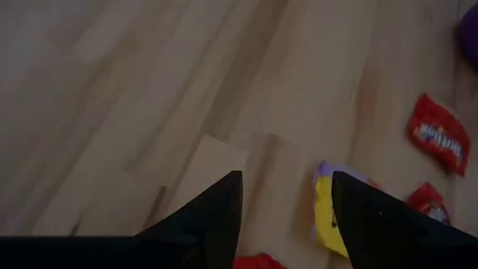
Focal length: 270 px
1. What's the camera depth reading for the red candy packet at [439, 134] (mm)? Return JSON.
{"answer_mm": 299}
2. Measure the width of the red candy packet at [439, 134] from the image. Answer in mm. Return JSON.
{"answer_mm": 82}
